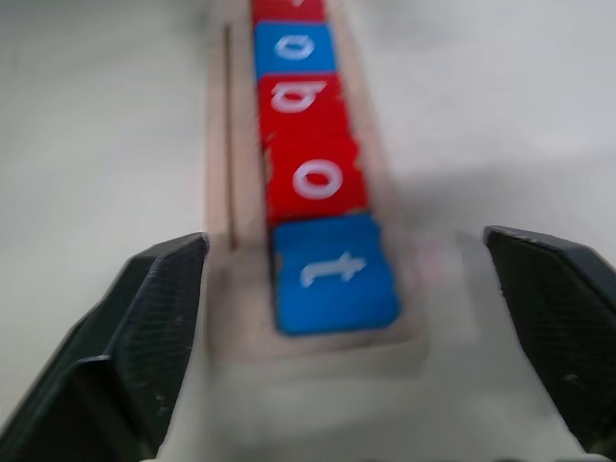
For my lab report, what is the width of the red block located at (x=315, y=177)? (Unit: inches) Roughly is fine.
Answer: 1 inch
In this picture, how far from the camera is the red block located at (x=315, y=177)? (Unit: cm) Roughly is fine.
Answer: 11 centimeters
